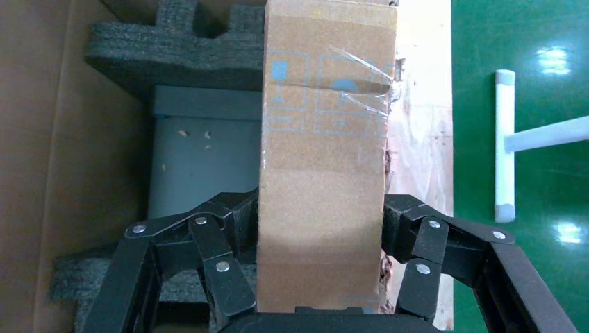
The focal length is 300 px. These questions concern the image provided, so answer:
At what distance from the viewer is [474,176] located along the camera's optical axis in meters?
0.376

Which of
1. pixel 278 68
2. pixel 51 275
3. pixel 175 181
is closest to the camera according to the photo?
pixel 278 68

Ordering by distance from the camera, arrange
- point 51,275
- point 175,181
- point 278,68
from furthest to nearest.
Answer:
point 175,181, point 51,275, point 278,68

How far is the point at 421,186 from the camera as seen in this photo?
1.211ft

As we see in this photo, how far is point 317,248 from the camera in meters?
0.123

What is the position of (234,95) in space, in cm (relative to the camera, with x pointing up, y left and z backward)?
(10.4, 8.6, -42.0)

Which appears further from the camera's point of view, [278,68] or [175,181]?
[175,181]

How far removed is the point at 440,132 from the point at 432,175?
0.180 feet

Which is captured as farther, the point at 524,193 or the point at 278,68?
the point at 524,193

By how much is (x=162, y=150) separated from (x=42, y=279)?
0.199 meters

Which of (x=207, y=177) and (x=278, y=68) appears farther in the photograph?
(x=207, y=177)

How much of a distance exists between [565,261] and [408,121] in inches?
10.75

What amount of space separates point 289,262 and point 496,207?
35.9 centimetres

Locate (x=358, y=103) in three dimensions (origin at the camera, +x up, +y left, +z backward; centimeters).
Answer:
(2.6, -2.5, -12.0)

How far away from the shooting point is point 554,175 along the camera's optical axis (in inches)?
15.03

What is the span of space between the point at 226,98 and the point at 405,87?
0.776 feet

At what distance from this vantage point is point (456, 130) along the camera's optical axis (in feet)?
1.228

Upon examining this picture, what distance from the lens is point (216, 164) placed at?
0.428 metres

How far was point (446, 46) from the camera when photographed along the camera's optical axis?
0.371m

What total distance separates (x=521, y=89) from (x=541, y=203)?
0.481 feet

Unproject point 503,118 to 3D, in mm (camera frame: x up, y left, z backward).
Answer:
(65, -259, -376)

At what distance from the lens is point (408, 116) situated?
0.368 m

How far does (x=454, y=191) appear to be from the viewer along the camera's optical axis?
374mm
